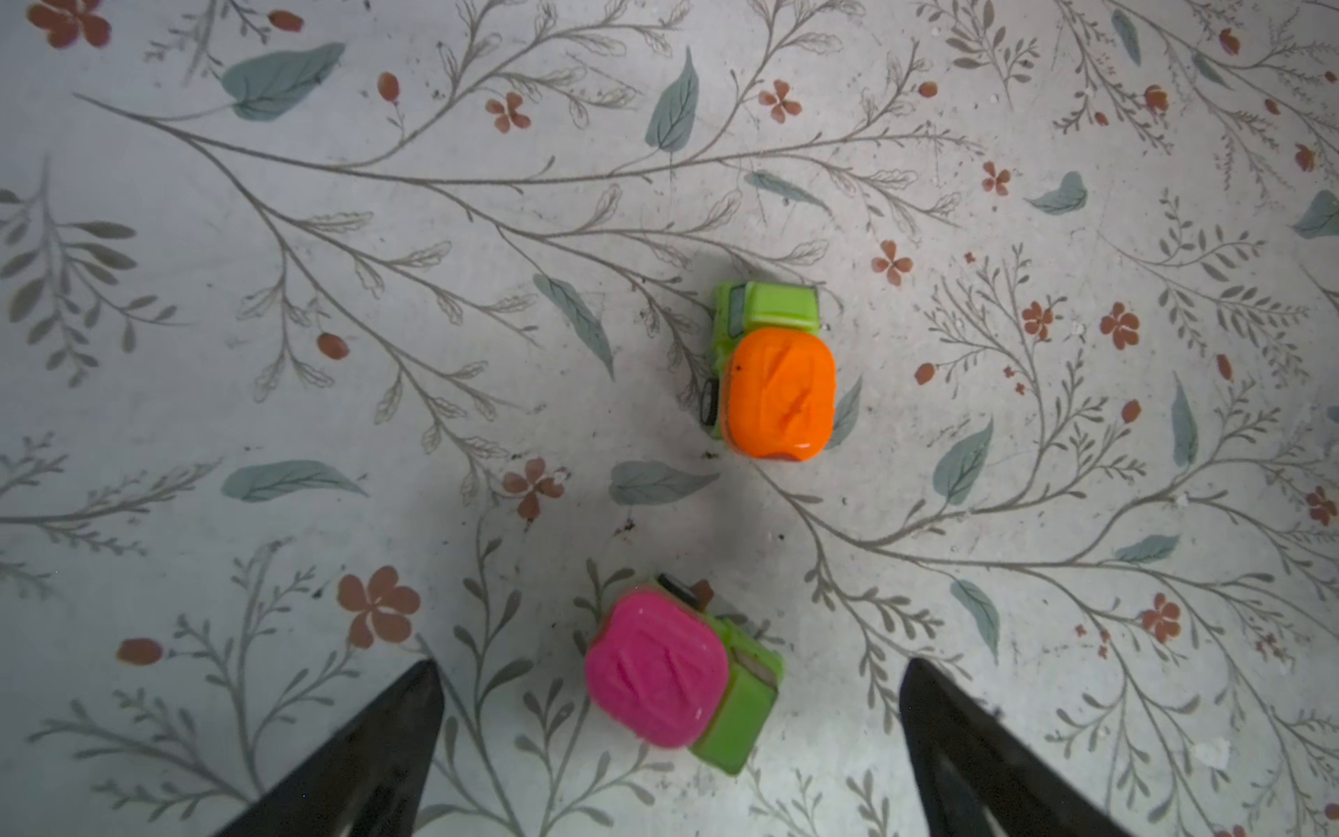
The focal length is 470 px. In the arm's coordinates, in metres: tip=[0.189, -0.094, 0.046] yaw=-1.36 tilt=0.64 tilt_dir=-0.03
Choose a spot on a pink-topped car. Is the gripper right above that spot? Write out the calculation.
Pink-topped car: at (681, 681)
Spot straight below the gripper: (659, 675)
Offset right in the picture ~ 0.005 m
Offset up in the picture ~ -0.001 m
Picture right, in the arm's axes = (cos(yaw), sin(yaw)) = (cos(-1.36), sin(-1.36)) = (0.209, -0.978)
Picture up, in the arm's axes = (-sin(yaw), cos(yaw)) = (0.978, 0.209)
Move = offset right * picture right + offset up * picture up = 0.005 * (0.209, -0.978) + (-0.001) * (0.978, 0.209) = (0.000, -0.005) m
Target = tip + move = (0.189, -0.094) + (0.000, -0.005) = (0.189, -0.099) m
Length of the move = sqrt(0.000**2 + (-0.005)**2) = 0.005 m
Lined up (within 0.02 m)? 0.005 < 0.02, so yes
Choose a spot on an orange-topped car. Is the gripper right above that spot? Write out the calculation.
Orange-topped car: at (775, 377)
Spot straight below the gripper: (659, 675)
Offset right in the picture ~ 0.027 m
Offset up in the picture ~ 0.062 m
Picture right, in the arm's axes = (cos(yaw), sin(yaw)) = (cos(-1.36), sin(-1.36)) = (0.209, -0.978)
Picture up, in the arm's axes = (-sin(yaw), cos(yaw)) = (0.978, 0.209)
Move = offset right * picture right + offset up * picture up = 0.027 * (0.209, -0.978) + 0.062 * (0.978, 0.209) = (0.066, -0.013) m
Target = tip + move = (0.189, -0.094) + (0.066, -0.013) = (0.255, -0.107) m
Length of the move = sqrt(0.066**2 + (-0.013)**2) = 0.067 m
Lined up (within 0.02 m)? 0.067 >= 0.02, so no
